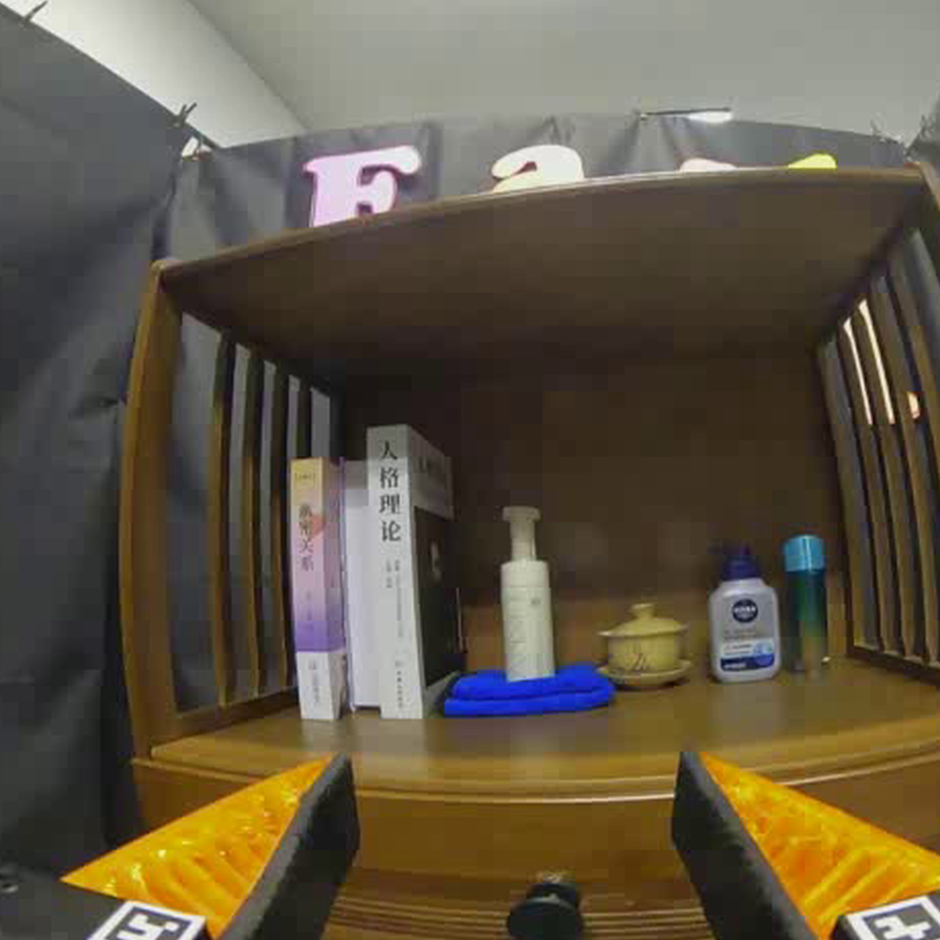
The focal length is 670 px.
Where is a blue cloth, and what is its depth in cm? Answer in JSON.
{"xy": [568, 691], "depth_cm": 50.6}
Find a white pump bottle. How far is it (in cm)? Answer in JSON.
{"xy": [523, 572], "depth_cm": 58.9}
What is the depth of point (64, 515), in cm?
86.4
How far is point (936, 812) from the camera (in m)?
0.27
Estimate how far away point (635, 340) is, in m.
0.62
